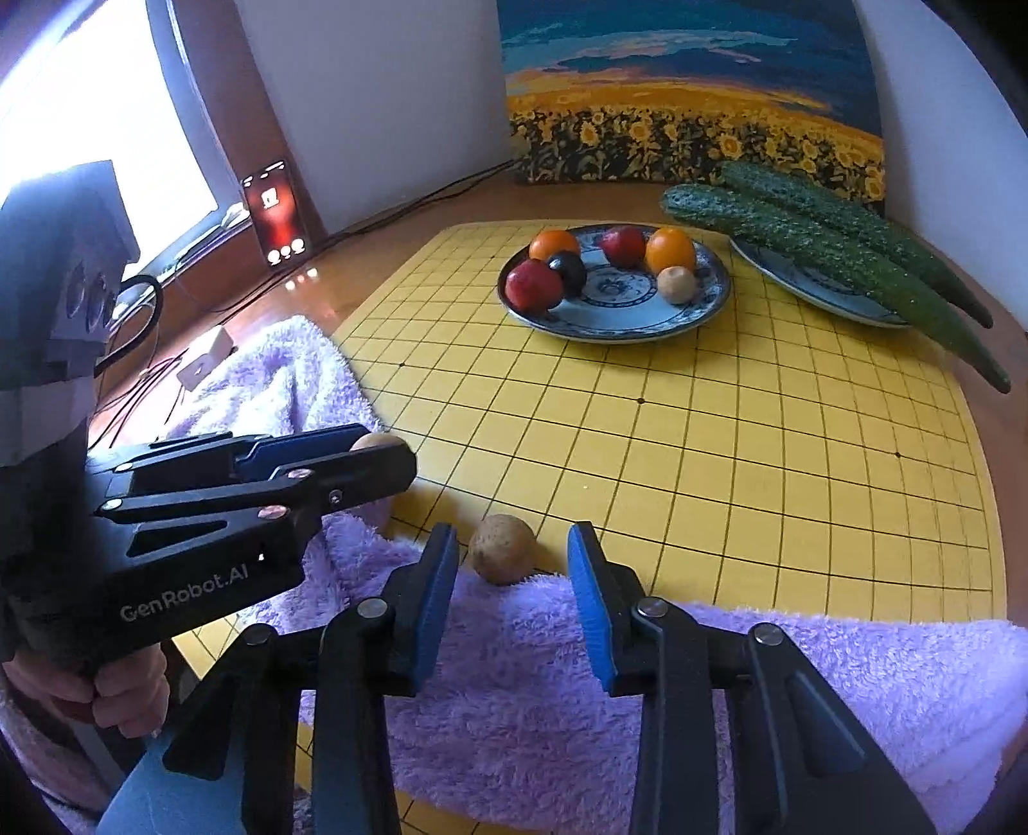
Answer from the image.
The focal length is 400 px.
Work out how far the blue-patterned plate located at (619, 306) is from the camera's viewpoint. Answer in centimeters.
around 22.1 centimeters
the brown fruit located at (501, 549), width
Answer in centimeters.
around 2.2 centimeters
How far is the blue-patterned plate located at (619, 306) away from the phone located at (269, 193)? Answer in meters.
around 0.507 meters
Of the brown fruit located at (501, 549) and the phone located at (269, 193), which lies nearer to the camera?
the brown fruit
